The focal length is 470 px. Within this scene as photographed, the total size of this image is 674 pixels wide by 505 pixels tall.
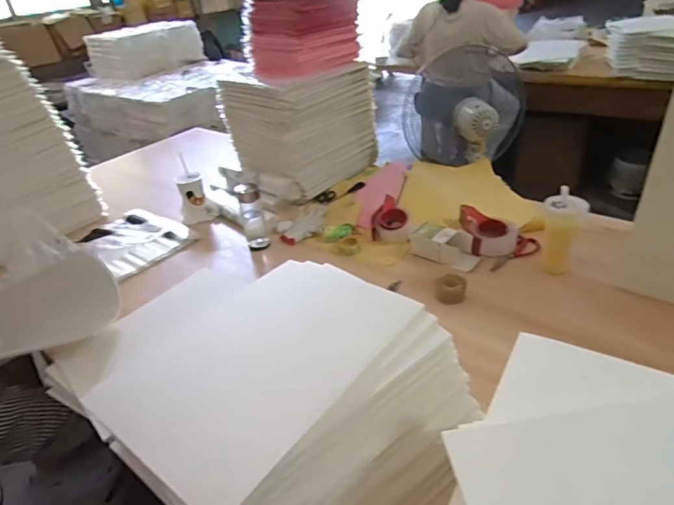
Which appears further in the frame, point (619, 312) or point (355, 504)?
point (619, 312)

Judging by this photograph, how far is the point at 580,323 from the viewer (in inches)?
37.60

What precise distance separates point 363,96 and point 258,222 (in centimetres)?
58.8

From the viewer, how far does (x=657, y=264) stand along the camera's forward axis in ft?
3.55

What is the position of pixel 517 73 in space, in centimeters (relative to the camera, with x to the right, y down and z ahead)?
(96.4, -95.6, 249.1)

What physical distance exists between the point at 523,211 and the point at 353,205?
0.53 metres

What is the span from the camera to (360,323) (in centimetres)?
79.2

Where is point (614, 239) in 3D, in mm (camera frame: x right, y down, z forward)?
(607, -28, 1019)

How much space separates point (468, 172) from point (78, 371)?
1.21 m

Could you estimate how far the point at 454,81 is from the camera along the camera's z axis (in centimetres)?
203.6

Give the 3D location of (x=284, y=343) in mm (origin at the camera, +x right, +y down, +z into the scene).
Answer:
(-90, 156, 793)

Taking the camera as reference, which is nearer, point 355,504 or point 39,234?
point 355,504

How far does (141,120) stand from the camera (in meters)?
2.48

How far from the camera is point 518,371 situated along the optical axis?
0.53m

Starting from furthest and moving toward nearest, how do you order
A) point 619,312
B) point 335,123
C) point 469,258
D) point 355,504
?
point 335,123
point 469,258
point 619,312
point 355,504

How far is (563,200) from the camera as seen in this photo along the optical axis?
1023 mm

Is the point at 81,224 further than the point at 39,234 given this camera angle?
Yes

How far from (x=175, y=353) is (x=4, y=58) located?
103.3 cm

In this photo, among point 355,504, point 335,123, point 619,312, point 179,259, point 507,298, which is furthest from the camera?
point 335,123

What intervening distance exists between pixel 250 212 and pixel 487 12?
5.086 feet

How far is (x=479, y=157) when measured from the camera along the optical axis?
1.51 meters

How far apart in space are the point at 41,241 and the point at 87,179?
419 mm

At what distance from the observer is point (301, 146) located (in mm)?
1407
